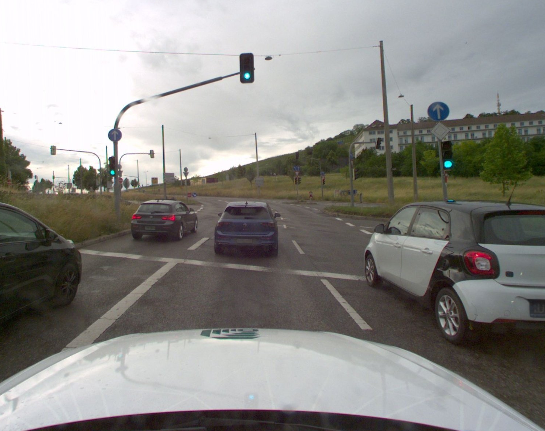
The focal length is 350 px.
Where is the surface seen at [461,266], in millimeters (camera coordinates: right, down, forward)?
(1947, 519, 4090)

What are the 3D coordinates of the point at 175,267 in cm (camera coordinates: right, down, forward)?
(-215, 112, 757)

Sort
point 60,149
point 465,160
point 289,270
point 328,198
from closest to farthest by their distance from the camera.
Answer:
point 289,270, point 60,149, point 328,198, point 465,160

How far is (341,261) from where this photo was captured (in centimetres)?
909

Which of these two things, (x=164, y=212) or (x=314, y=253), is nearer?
(x=314, y=253)

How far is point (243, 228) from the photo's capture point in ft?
29.7

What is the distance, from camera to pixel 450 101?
36.2ft

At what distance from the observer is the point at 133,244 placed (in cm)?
1105

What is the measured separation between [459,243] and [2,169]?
160ft

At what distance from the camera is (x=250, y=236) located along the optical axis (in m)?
9.02

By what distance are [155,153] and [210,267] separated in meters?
37.8

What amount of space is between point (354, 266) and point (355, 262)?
38cm

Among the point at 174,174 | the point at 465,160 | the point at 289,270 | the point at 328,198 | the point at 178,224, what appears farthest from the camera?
the point at 465,160

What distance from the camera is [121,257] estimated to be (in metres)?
8.66

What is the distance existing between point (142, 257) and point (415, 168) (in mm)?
38066

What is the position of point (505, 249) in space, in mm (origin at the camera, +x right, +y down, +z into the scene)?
(2249, 320, 3879)

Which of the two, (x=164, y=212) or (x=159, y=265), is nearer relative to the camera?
(x=159, y=265)

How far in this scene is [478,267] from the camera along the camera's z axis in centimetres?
396

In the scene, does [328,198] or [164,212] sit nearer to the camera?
[164,212]

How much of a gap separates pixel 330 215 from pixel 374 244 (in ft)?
60.7

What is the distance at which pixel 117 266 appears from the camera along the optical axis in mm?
7530

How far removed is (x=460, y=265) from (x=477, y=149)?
292 feet

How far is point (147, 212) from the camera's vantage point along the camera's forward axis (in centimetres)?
1155
